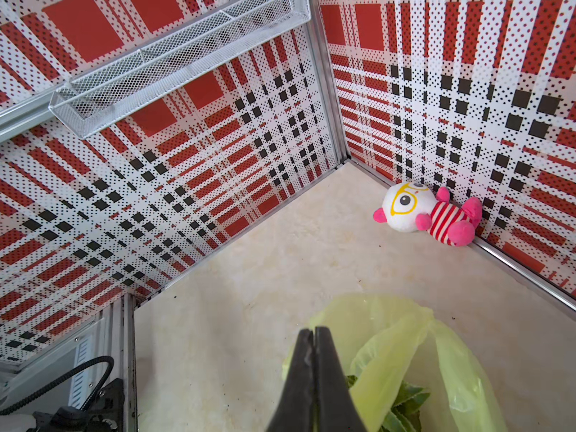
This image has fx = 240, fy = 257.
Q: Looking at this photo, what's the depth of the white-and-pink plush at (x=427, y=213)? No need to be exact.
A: 46 cm
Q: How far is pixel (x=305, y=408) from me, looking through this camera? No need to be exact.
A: 6 cm
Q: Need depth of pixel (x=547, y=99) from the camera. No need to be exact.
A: 27 cm
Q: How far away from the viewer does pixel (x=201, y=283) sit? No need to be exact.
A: 65 cm
